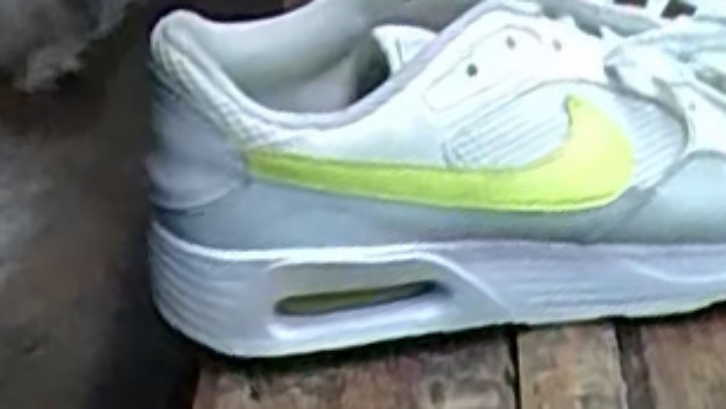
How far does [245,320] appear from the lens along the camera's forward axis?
1.336ft

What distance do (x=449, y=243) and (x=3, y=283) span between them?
4.201 feet

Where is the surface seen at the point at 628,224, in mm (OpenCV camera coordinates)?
(82, 6, 410)

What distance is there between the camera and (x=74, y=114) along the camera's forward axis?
2096 mm

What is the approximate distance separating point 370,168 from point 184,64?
62 millimetres

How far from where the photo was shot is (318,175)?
0.39 m

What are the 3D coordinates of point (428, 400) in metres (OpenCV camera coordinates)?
(0.020, 0.060, 0.406)

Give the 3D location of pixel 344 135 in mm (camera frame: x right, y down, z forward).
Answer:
(-6, -20, 386)

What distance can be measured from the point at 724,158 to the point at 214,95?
160 mm

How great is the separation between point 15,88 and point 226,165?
1.76 meters

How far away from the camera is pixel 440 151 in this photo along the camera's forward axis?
0.39m

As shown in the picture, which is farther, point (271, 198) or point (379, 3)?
point (379, 3)

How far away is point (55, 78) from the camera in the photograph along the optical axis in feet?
6.94

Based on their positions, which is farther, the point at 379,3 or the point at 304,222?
the point at 379,3

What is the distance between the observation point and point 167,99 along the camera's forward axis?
1.271 ft

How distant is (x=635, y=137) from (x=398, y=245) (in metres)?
0.08

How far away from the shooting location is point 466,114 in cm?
39.1

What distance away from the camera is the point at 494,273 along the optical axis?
1.358ft

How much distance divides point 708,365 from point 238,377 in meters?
0.15

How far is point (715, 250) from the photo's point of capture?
419mm
